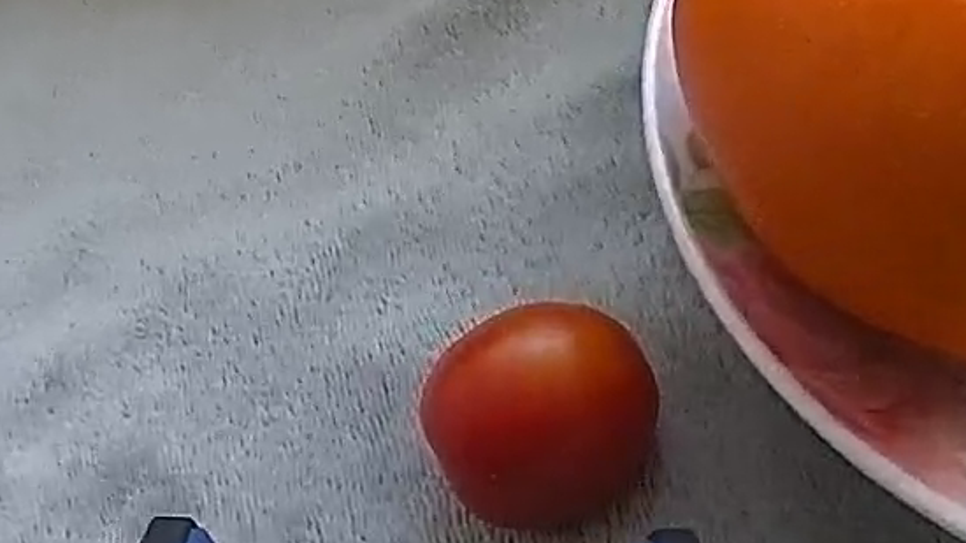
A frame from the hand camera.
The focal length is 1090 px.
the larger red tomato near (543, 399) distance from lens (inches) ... 6
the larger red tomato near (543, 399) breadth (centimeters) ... 3
